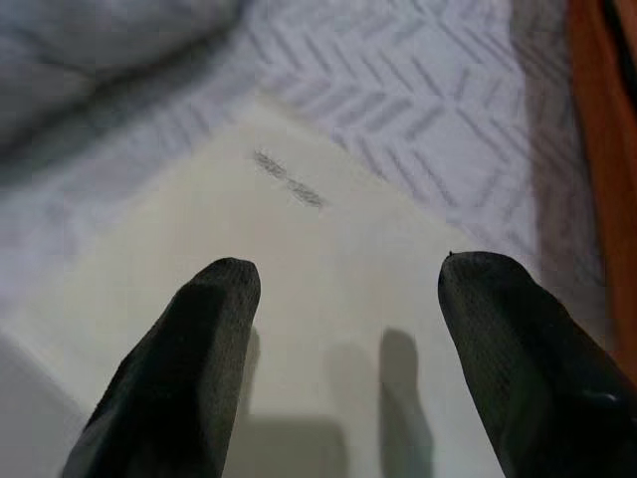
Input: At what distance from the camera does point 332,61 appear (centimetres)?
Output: about 21.2 centimetres
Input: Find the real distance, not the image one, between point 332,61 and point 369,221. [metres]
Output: about 0.097 metres
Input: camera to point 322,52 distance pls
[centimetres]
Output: about 21.4 centimetres
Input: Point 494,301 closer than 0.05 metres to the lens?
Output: no
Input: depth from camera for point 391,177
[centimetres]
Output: about 18.2 centimetres
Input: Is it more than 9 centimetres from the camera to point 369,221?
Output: yes
